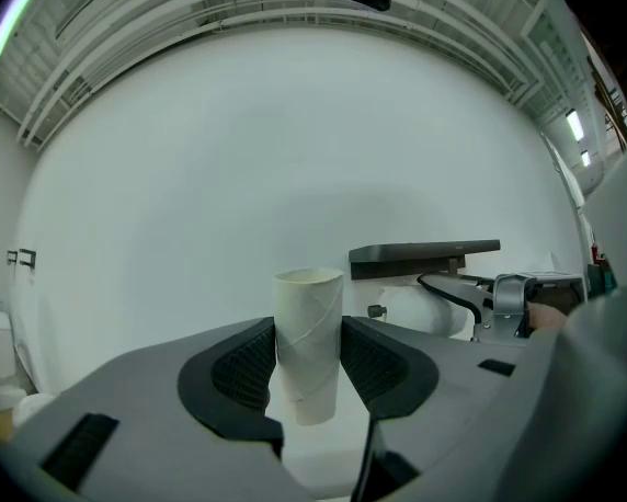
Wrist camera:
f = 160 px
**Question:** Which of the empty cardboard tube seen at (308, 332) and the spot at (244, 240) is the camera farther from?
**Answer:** spot at (244, 240)

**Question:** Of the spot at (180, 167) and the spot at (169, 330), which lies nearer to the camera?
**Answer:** spot at (169, 330)

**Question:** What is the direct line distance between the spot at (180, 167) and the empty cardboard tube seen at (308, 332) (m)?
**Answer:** 0.413

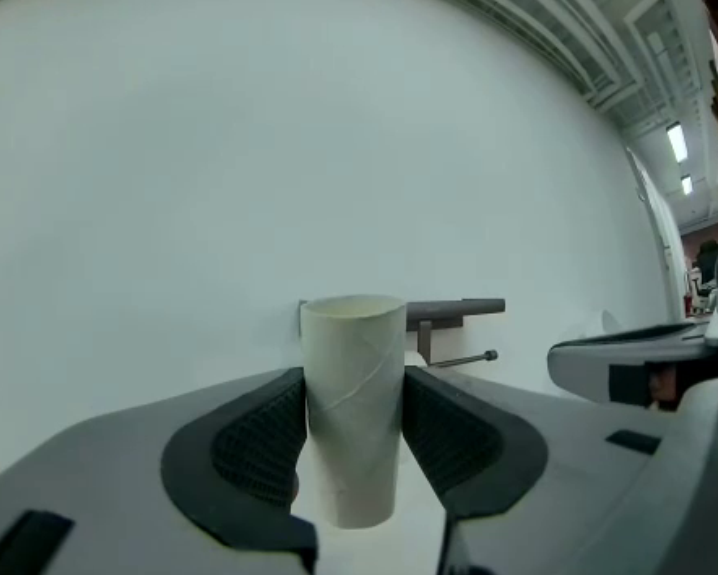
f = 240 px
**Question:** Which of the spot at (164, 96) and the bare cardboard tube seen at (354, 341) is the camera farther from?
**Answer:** spot at (164, 96)

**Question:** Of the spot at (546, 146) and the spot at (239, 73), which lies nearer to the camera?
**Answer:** spot at (239, 73)

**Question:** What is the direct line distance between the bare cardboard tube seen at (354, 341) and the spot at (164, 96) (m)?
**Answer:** 0.520

